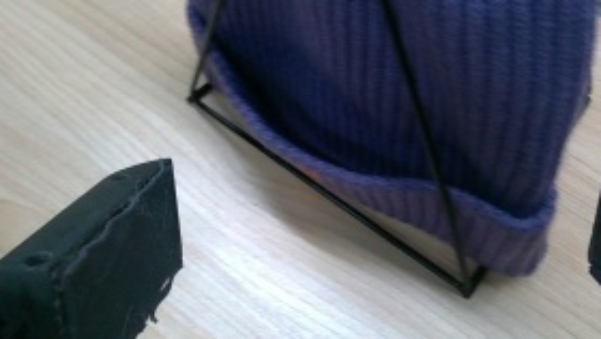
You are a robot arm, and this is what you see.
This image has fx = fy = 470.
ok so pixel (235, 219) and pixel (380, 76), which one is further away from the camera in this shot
I think pixel (235, 219).
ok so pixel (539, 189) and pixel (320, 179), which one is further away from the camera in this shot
I think pixel (320, 179).
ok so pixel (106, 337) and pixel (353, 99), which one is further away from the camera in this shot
I think pixel (353, 99).
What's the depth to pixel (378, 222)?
Maybe 0.236 m.
